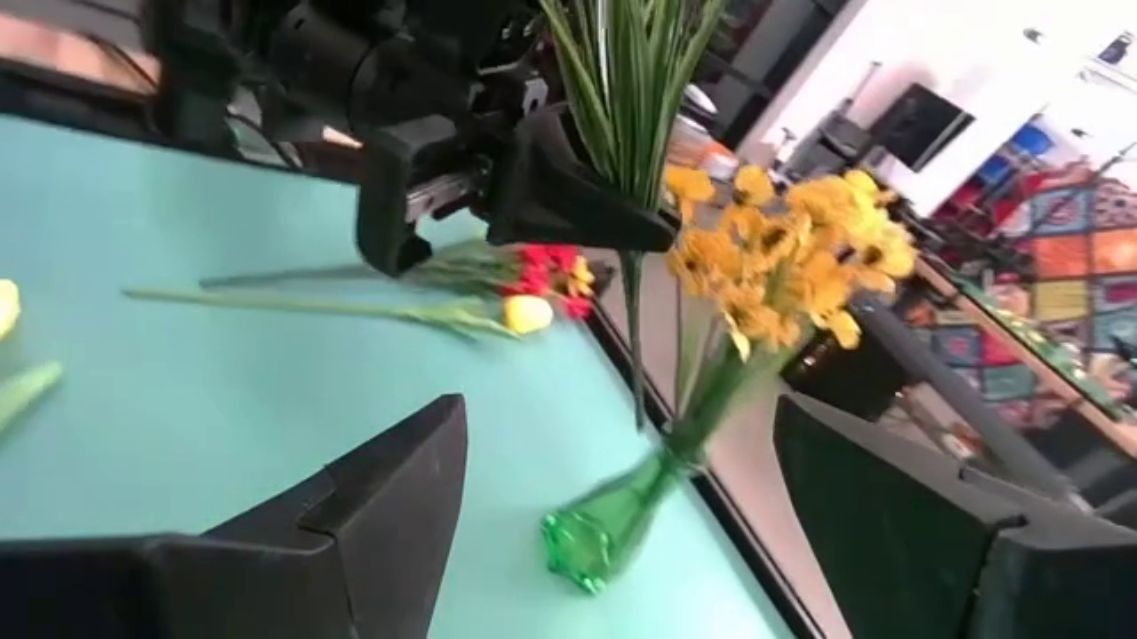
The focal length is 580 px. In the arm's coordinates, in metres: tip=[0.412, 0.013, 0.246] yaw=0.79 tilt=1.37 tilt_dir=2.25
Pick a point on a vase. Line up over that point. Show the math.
Vase: at (592, 529)
Where the gripper would land: below the picture
Gap right in the picture: about 0.117 m
Gap up in the picture: about 0.151 m
Picture right, in the arm's axes = (cos(yaw), sin(yaw)) = (cos(0.79), sin(0.79)) = (0.704, 0.710)
Picture up, in the arm's axes = (-sin(yaw), cos(yaw)) = (-0.710, 0.704)
Move = gap right * picture right + gap up * picture up = 0.117 * (0.704, 0.710) + 0.151 * (-0.710, 0.704) = (-0.025, 0.189) m
Goal = tip + move = (0.412, 0.013) + (-0.025, 0.189) = (0.387, 0.202) m
Length of the move = sqrt((-0.025)^2 + 0.189^2) = 0.191 m
Lined up already (within 0.02 m)? 0.191 >= 0.02, so no
